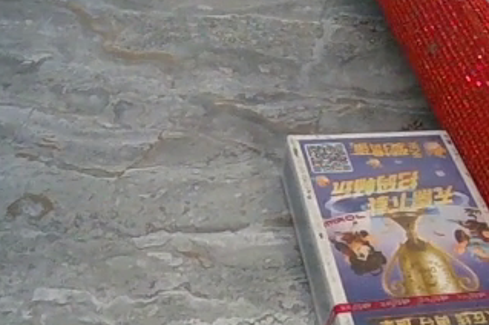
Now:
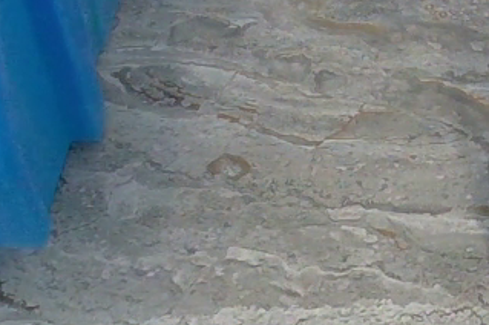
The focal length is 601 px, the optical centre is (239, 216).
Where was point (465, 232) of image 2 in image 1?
[263, 244]
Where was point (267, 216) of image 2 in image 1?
[73, 253]
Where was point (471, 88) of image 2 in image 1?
[261, 108]
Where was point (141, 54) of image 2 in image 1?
out of view
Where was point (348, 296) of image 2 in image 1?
[158, 321]
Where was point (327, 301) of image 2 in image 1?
out of view
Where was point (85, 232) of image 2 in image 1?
out of view
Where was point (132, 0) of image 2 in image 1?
out of view
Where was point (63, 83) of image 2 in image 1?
out of view
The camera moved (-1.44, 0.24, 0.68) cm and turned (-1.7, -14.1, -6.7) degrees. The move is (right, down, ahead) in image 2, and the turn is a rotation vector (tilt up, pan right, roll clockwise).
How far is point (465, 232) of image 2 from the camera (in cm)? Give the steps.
Match in image 1: (263, 244)
Lens distortion: small
With the camera's turn undone = (263, 244) rotated by (1.7, 14.1, 6.7) degrees = (413, 238)
Parallax in x = 413 - 465 = -52 px
Pixels from centre = 413 - 239 = 174 px
Depth = (focal length * move right - pixels from centre * move ahead) / parallax = (601 * (-1.44) - 174 * 0.68) / (-52) = (-865.44 - 118.32) / (-52) = -983.76 / (-52) = 18.9 cm
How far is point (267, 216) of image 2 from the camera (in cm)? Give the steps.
Match in image 1: (73, 253)
Lens distortion: small
With the camera's turn undone = (73, 253) rotated by (1.7, 14.1, 6.7) degrees = (223, 224)
Parallax in x = 223 - 267 = -44 px
Pixels from centre = 223 - 239 = -16 px
Depth = (focal length * move right - pixels from centre * move ahead) / parallax = (601 * (-1.44) - (-16) * 0.68) / (-44) = (-865.44 - (-10.88)) / (-44) = -854.56 / (-44) = 19.4 cm
